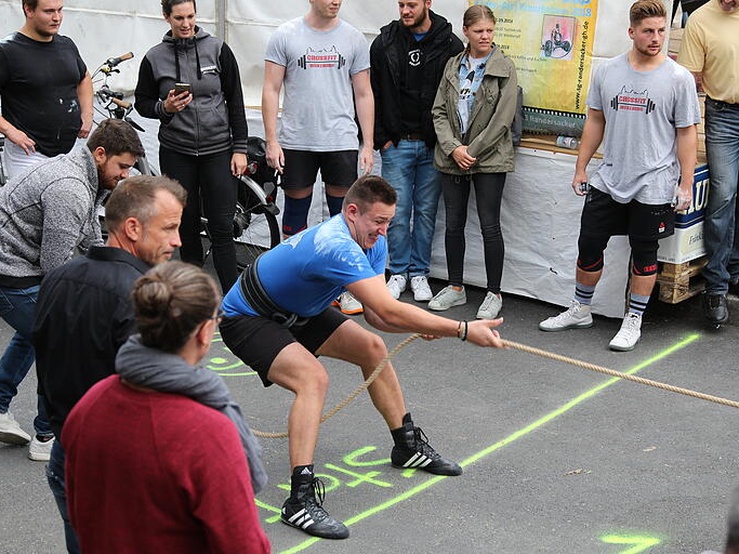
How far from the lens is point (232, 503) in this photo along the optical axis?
2452mm

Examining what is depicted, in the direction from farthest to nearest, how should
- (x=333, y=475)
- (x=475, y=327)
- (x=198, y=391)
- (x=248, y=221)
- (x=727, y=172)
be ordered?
(x=248, y=221), (x=727, y=172), (x=333, y=475), (x=475, y=327), (x=198, y=391)

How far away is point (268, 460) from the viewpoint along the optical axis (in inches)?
206

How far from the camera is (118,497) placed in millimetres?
2528

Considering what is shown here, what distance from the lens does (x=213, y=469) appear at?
2431 mm

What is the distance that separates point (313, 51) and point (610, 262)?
250cm

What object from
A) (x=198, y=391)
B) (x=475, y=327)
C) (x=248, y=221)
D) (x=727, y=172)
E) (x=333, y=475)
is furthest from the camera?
(x=248, y=221)

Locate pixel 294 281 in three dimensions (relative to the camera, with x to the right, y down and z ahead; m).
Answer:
(-0.33, 0.02, 4.62)

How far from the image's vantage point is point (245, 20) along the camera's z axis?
870cm

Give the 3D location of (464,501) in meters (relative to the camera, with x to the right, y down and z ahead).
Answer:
(0.43, 1.02, 4.77)

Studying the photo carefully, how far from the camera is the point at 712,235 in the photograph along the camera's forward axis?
6.91 m

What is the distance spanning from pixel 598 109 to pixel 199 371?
470 centimetres

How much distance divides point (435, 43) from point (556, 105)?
3.11 feet

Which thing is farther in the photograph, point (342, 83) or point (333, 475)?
point (342, 83)

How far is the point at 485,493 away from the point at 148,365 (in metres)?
2.72

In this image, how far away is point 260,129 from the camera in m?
8.64

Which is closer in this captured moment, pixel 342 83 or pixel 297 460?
pixel 297 460

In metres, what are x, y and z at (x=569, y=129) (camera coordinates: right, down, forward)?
(1.38, -1.02, 7.21)

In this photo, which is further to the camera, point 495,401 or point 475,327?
point 495,401

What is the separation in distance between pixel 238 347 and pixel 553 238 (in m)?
3.34

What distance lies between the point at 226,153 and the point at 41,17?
4.84ft

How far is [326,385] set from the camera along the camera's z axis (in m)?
4.62

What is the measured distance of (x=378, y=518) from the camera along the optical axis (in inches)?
182
